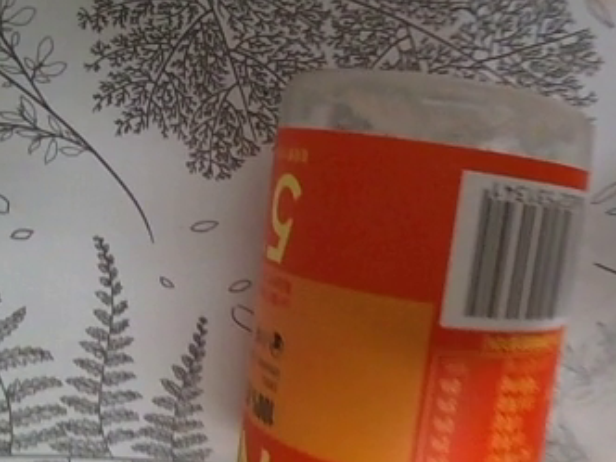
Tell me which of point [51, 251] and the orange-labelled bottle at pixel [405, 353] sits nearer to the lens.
orange-labelled bottle at pixel [405, 353]
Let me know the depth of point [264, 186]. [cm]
16.6
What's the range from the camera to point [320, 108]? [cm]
11.3
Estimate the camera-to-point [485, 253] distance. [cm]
10.9
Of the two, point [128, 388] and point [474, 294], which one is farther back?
point [128, 388]
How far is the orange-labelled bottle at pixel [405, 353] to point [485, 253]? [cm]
2.0
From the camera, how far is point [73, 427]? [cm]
16.0
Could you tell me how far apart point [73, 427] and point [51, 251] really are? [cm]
3.9
